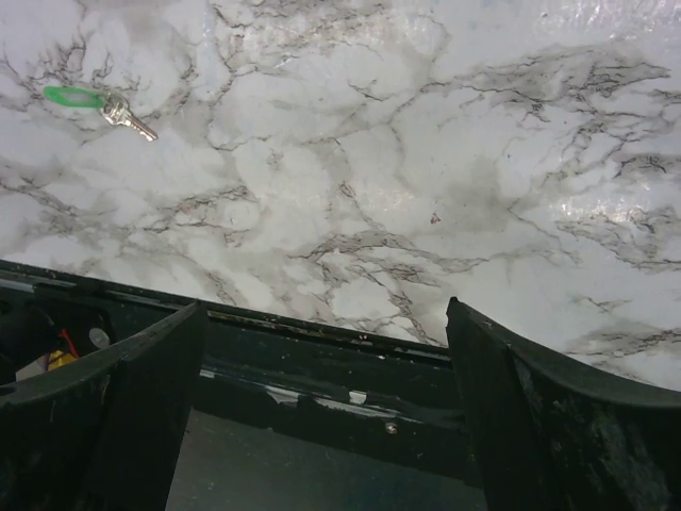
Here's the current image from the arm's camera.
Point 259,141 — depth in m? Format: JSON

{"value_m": 0.324}

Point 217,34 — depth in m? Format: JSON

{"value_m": 0.302}

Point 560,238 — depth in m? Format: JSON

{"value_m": 0.281}

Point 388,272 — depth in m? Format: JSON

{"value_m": 0.332}

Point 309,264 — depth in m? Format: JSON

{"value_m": 0.353}

